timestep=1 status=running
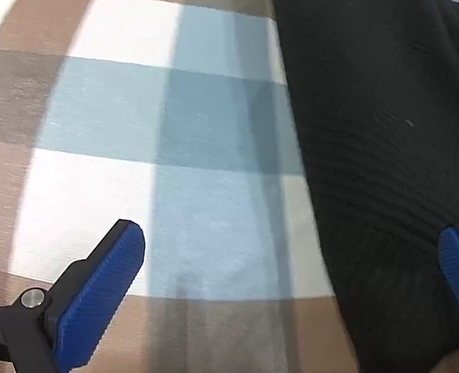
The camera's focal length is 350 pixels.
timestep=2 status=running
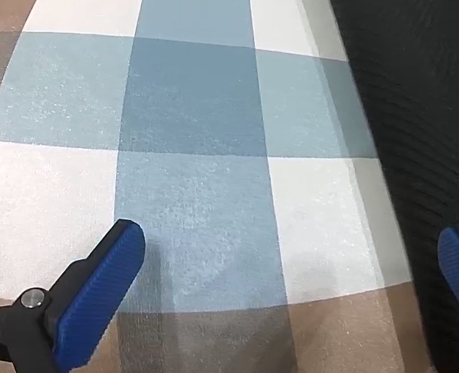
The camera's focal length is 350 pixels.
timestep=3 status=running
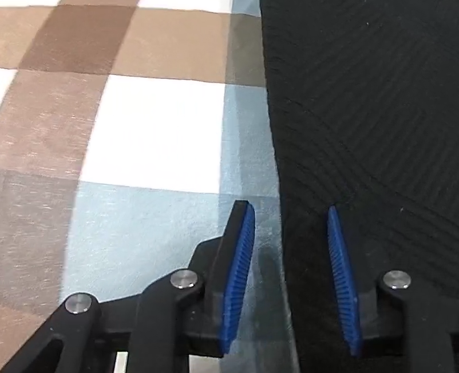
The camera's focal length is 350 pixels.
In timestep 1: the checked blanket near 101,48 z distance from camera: 218 millimetres
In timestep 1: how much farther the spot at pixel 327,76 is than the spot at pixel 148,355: 37 millimetres
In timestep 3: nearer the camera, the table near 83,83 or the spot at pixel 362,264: the spot at pixel 362,264
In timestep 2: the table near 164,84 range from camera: 178 millimetres
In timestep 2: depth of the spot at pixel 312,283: 156 millimetres
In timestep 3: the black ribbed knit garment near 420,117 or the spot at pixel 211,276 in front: the spot at pixel 211,276
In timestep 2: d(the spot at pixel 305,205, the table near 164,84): 95 millimetres
